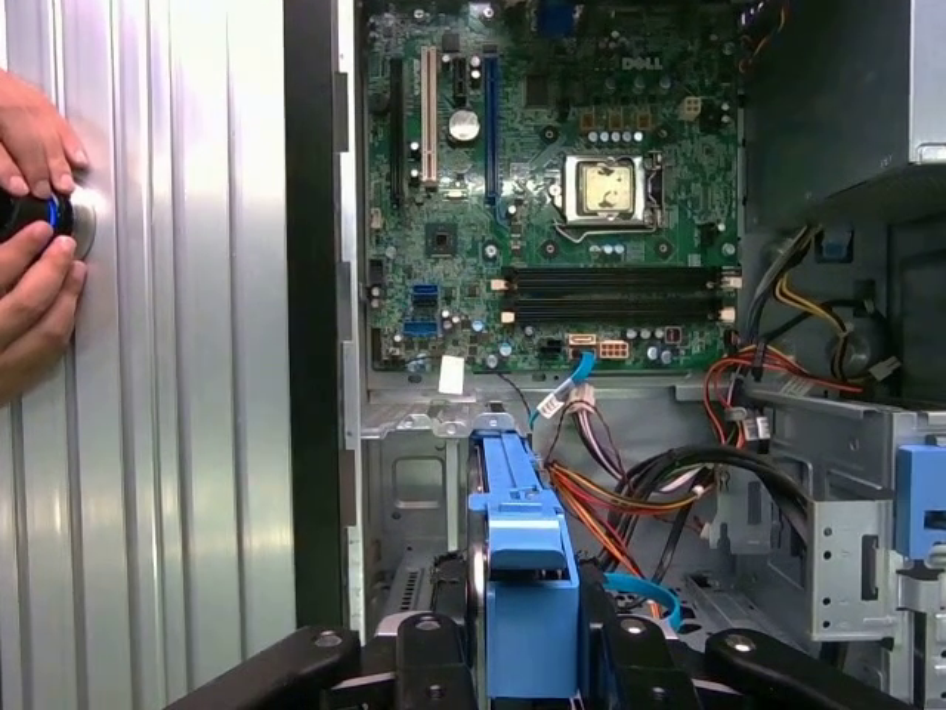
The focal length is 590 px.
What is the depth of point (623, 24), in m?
0.381
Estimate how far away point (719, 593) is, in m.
0.388
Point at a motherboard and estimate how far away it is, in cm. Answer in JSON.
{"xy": [553, 141], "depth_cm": 38.6}
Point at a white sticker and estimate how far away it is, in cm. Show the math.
Pixel: (451, 366)
Opposite edges: (450, 394), (452, 357)
Apparent size = √((452 − 450)² + (394 − 357)²) = 37 px
Real size ≈ 2.3 cm
Depth = focal length × real size / apparent size = 590 × 2.3 / 37 = 36.7 cm
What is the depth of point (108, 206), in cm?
40.4
